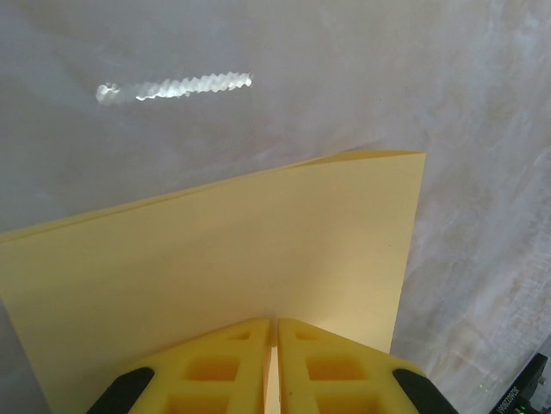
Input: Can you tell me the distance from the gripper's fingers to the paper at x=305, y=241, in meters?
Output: about 0.029 meters
